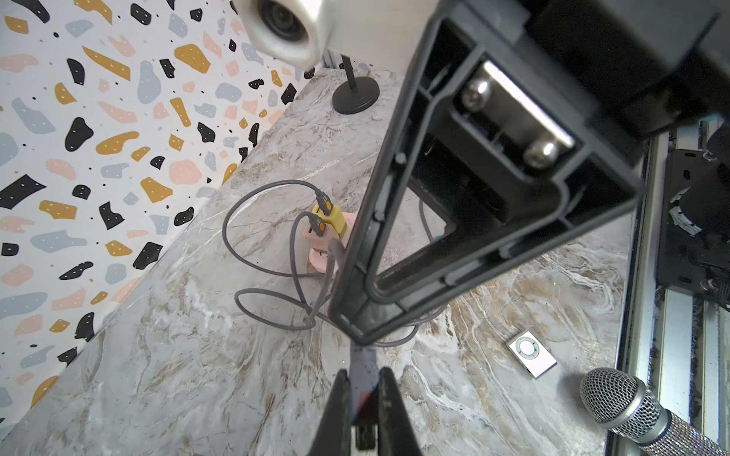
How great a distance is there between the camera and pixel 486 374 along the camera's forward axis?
0.952ft

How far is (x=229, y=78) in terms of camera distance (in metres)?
0.562

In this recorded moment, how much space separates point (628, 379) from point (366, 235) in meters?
0.310

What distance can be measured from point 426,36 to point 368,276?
58mm

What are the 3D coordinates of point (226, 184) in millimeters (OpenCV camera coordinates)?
(-303, -111, 579)

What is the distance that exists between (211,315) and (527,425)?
1.466 ft

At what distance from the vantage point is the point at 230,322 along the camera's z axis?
40.2cm

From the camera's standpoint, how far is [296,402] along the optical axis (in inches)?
12.70

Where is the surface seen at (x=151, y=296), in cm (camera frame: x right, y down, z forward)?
(-38.5, 10.2, 47.2)

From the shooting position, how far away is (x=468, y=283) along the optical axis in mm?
74

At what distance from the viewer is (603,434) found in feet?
0.807

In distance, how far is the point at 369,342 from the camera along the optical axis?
0.076m

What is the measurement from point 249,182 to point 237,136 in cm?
13.6

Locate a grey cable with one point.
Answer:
(362, 361)

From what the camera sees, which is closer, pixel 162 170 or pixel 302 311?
pixel 302 311

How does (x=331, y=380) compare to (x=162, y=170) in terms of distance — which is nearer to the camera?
(x=331, y=380)

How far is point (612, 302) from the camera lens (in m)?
0.296

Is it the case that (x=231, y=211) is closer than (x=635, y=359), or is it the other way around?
(x=635, y=359)
